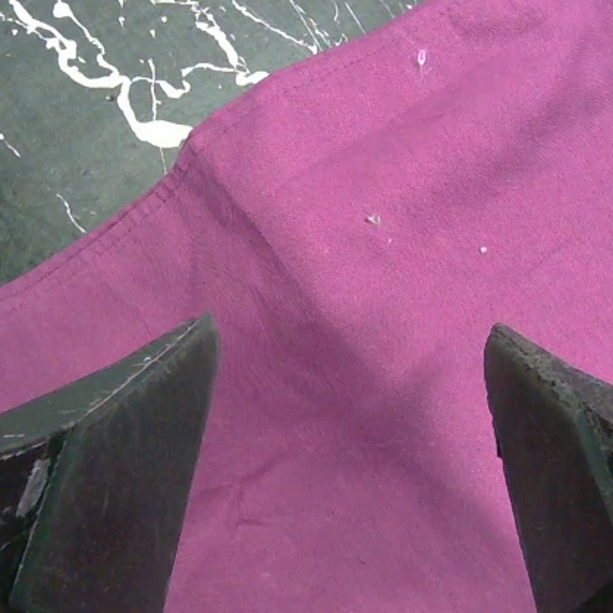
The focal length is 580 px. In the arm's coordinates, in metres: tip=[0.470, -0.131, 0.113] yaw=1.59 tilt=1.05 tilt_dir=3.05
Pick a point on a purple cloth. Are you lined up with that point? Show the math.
Purple cloth: at (597, 173)
Going straight down, the gripper lands at: (309, 347)
Error right in the image ≈ 0.118 m
Error up in the image ≈ 0.074 m
Image right, in the arm's axes = (cos(yaw), sin(yaw)) = (cos(1.59), sin(1.59)) = (-0.019, 1.000)
Image up, in the arm's axes = (-sin(yaw), cos(yaw)) = (-1.000, -0.019)
Move = error right × image right + error up × image up = 0.118 × (-0.019, 1.000) + 0.074 × (-1.000, -0.019) = (-0.076, 0.117) m
Target = tip + move = (0.470, -0.131) + (-0.076, 0.117) = (0.394, -0.014) m
Length of the move = √((-0.076)² + 0.117²) = 0.140 m
Lined up (within 0.02 m)? 0.140 ≥ 0.02, so no
